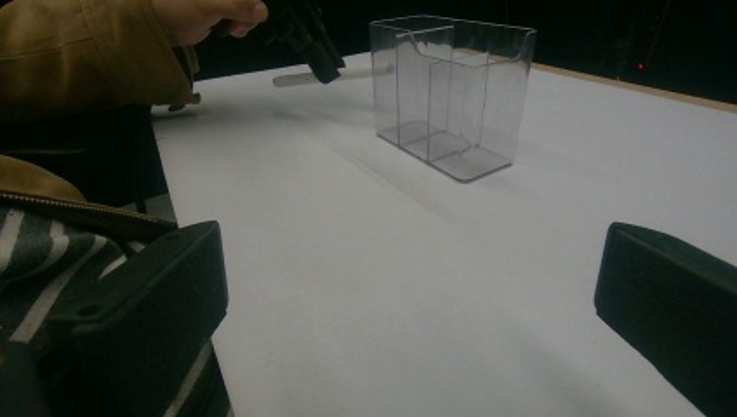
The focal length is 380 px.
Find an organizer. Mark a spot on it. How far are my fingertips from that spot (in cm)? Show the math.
Where the fingertips would meet: at (397, 230), depth ≈ 11.2 cm
Organizer: at (449, 63), depth ≈ 25.3 cm
Ahead = object depth - fingertip depth = 25.3 - 11.2 = 14.1 cm
Right of the fingertips ≈ 4.6 cm
Down from the fingertips ≈ -10.4 cm
Straight-line distance = √(ahead² + right² + down²) = √(14.1² + 4.6² + (-10.4)²) = 18.1 cm
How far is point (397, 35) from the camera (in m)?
0.288
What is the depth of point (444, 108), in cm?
27.4
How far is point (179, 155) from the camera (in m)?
0.341
